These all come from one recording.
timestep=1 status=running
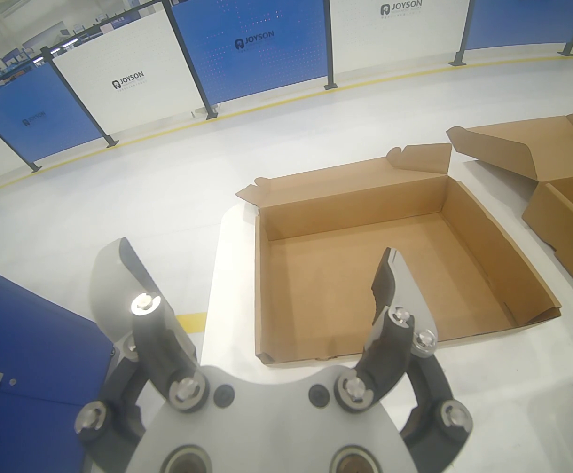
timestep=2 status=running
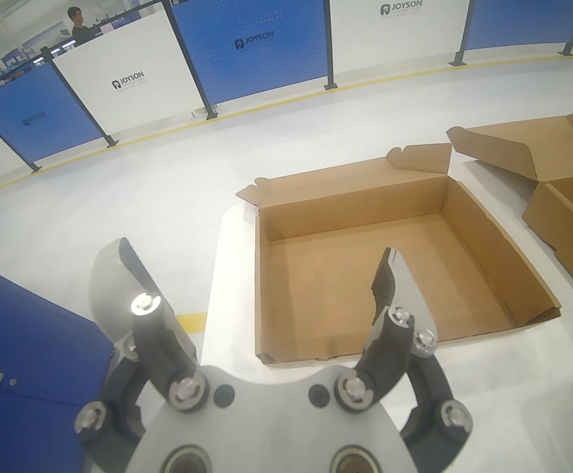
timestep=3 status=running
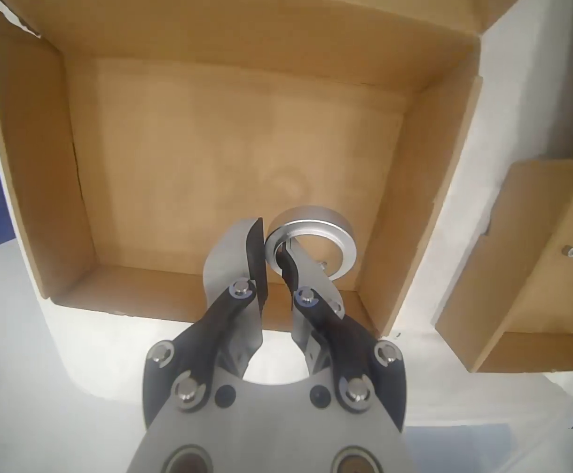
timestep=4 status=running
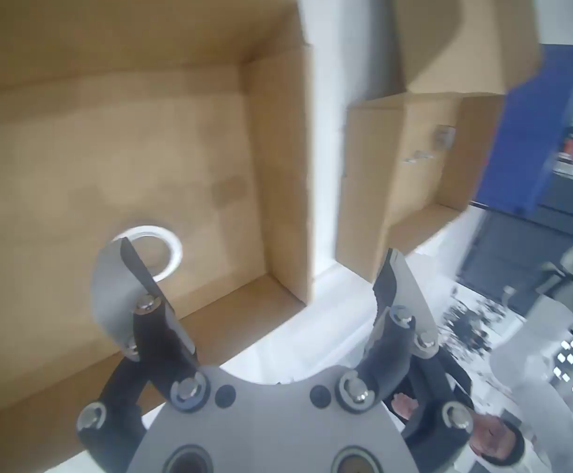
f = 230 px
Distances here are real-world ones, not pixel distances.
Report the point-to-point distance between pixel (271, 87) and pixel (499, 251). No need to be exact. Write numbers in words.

Eighteen feet

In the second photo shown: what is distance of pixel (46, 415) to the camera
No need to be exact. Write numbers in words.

Two feet

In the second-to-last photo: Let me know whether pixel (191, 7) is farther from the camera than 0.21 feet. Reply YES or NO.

YES

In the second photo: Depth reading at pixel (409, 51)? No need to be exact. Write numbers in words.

Eight feet

